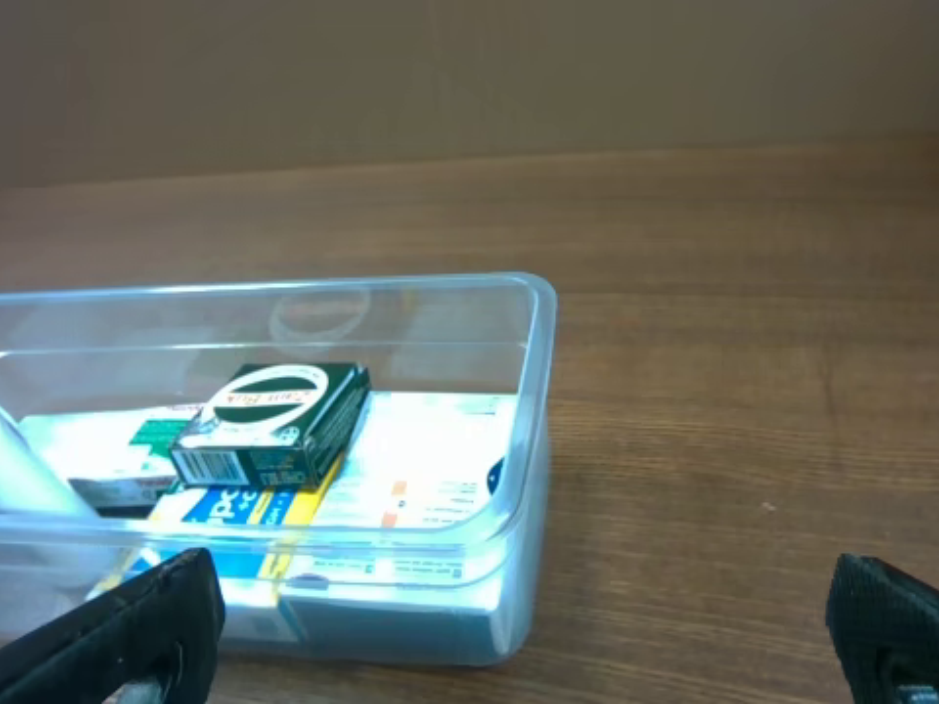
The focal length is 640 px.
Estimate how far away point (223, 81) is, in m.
0.617
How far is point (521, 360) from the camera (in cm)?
28.9
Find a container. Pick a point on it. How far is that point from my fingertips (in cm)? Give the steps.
Where the fingertips would meet: at (540, 582), depth ≈ 9.5 cm
Container: at (114, 349), depth ≈ 32.1 cm
Forward = object depth - fingertip depth = 32.1 - 9.5 = 22.6 cm
Right of the fingertips ≈ -21.8 cm
Down from the fingertips ≈ -3.5 cm
Straight-line distance = √(forward² + right² + down²) = √(22.6² + (-21.8)² + (-3.5)²) = 31.6 cm
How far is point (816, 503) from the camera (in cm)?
28.0
